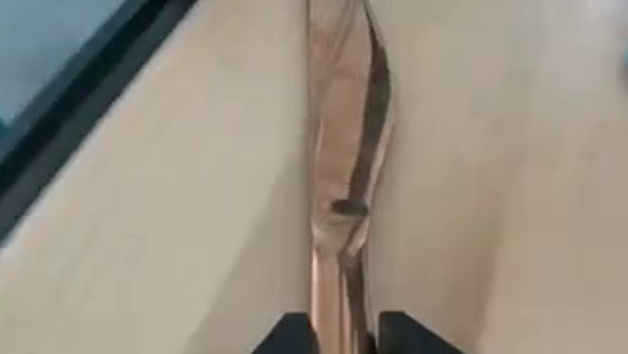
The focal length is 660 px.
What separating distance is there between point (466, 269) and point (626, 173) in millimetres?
35

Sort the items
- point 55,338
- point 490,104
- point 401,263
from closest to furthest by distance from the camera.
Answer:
point 55,338 < point 401,263 < point 490,104

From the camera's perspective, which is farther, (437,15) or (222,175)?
(437,15)

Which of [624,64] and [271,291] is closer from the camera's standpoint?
[271,291]

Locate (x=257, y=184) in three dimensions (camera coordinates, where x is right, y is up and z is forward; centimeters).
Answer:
(-1.1, -0.2, 12.8)

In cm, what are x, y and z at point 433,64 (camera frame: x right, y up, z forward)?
(2.6, 2.5, 14.9)

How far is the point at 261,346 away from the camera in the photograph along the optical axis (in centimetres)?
9.0

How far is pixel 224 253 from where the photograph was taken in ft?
0.384

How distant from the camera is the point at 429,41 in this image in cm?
15.3

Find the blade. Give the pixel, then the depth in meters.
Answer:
[340,84], 0.143 meters

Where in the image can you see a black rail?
[33, 163]

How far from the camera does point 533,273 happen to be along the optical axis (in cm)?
11.9

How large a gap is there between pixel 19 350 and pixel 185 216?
0.037m

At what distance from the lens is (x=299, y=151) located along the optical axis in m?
0.135

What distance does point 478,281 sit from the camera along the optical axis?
0.389 feet

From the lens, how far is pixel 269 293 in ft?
0.372

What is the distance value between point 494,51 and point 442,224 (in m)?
0.048

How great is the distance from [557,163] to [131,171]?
0.272 feet

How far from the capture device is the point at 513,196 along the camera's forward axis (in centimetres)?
13.0
